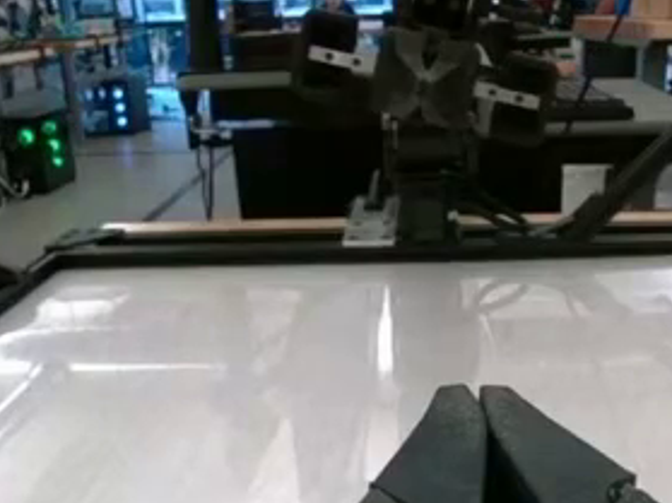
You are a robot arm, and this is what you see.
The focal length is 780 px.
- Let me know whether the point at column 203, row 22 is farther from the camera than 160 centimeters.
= No.
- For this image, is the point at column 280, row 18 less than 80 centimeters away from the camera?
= No.
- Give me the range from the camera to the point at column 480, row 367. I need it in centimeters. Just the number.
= 54.3
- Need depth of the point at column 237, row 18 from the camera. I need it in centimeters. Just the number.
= 123.6
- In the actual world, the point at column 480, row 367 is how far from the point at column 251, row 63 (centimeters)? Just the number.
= 82.1
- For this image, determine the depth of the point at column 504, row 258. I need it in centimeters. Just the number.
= 76.2
